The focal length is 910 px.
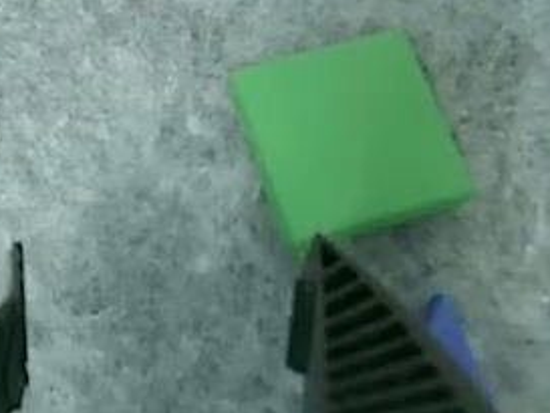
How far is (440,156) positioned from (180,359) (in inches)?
2.32

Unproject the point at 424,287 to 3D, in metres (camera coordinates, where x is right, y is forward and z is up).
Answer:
(0.027, 0.176, -0.015)

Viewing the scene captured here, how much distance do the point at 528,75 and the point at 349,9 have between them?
37mm

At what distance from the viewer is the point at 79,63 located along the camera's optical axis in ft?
0.58

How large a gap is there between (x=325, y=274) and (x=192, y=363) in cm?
5.4

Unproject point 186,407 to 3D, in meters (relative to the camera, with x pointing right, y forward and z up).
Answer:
(-0.016, 0.164, -0.036)

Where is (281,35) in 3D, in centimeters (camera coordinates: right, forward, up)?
(0.1, 18.4, 3.4)

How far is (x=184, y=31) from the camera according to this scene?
0.18 metres

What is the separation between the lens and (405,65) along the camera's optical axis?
172 millimetres

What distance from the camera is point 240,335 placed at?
6.62 inches

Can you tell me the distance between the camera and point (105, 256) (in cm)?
16.8

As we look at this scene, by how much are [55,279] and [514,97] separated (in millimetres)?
96

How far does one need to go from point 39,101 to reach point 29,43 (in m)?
0.01

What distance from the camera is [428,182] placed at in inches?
6.56

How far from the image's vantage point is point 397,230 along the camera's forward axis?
0.582 ft

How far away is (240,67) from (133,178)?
0.102 ft

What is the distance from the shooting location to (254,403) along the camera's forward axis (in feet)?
0.54

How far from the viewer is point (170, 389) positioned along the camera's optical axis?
0.16 m
